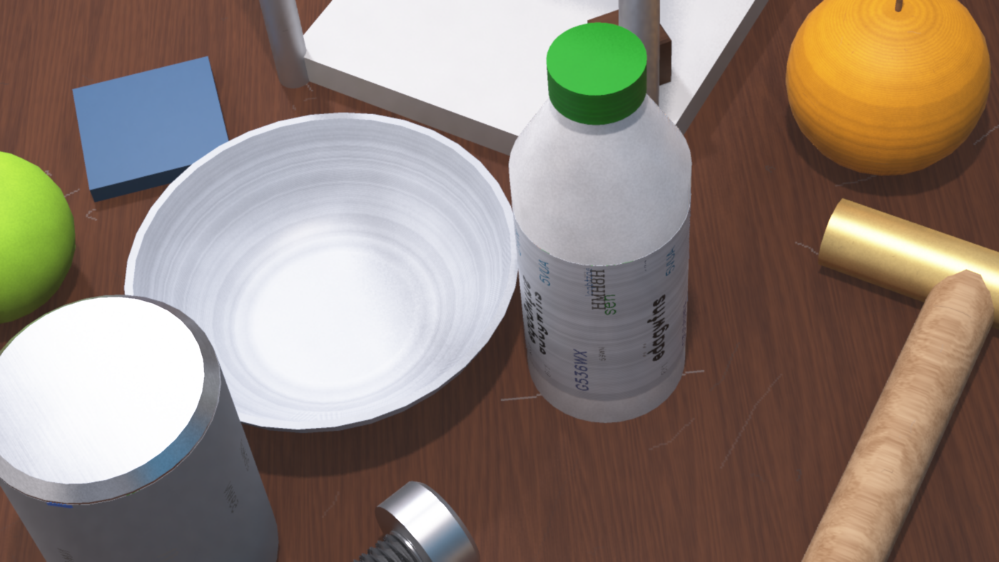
Operator: What is the depth value of the bowl at (332, 266)?
A) 31.4 centimetres B) 65.9 centimetres C) 138.3 centimetres
Robot: B)
Operator: Estimate the distance between the camera and the tile at (148, 127).
A) 70.5 centimetres B) 147.5 centimetres
Robot: A)
Operator: In this picture, how far from the camera is the bottle at (602, 231)?
A) 24.4 centimetres B) 52.4 centimetres
Robot: B)
